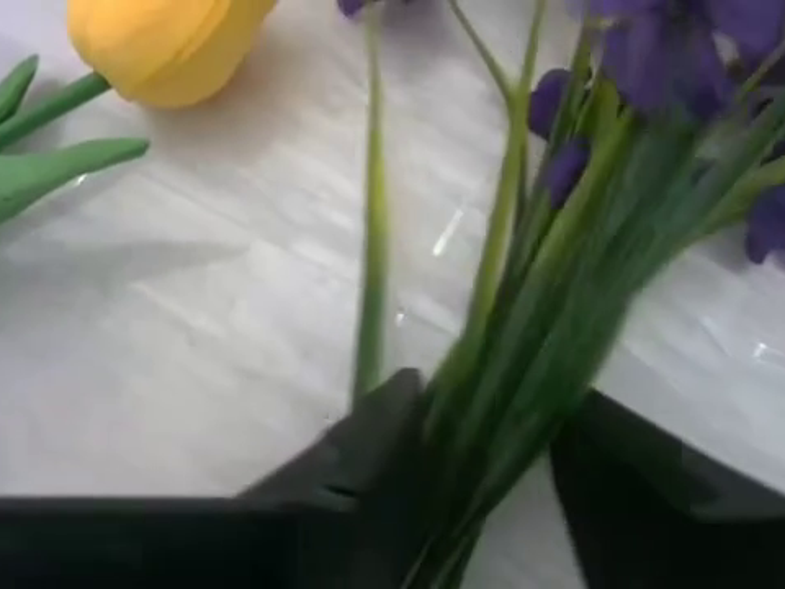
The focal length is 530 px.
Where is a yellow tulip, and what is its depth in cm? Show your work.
Position in the image: (165, 48)
Endpoints: (79, 53), (246, 53)
Size in pixels = 246 - 79 = 167 px
True size ≈ 3.6 cm
Depth = focal length * true size / size in pixels = 530 * 3.6 / 167 = 11.4 cm
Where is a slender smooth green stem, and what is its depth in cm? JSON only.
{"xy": [90, 87], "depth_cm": 12.7}
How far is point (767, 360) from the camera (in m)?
0.121
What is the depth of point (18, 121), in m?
0.127
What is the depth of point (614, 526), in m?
0.073
